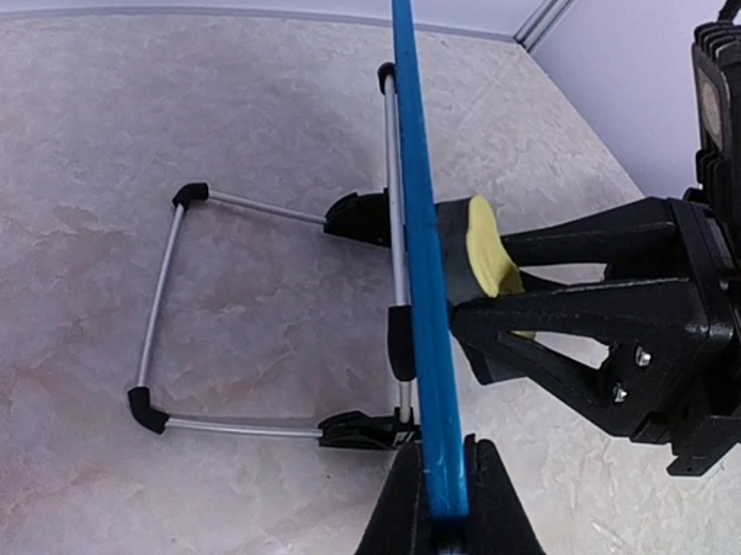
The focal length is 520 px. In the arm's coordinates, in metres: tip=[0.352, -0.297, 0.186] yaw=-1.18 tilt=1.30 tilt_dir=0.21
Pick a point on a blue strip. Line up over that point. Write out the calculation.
Blue strip: at (443, 446)
Where the gripper would land: (248, 538)
Gap right in the image ≈ -0.016 m (measured parallel to the ground, though from here the point appears right of the landing spot)
Gap up in the image ≈ -0.007 m (measured parallel to the ground, though from here the point appears above the landing spot)
Image right, in the arm's axes = (cos(yaw), sin(yaw)) = (cos(-1.18), sin(-1.18)) = (0.381, -0.925)
Image up, in the arm's axes = (-sin(yaw), cos(yaw)) = (0.925, 0.381)
Move = gap right × image right + gap up × image up = -0.016 × (0.381, -0.925) + (-0.007) × (0.925, 0.381) = (-0.013, 0.012) m
New position = tip + move = (0.352, -0.297) + (-0.013, 0.012) = (0.339, -0.285) m
Distance to move = √((-0.013)² + 0.012²) = 0.018 m
Already lined up (within 0.02 m)? 0.018 < 0.02, so yes
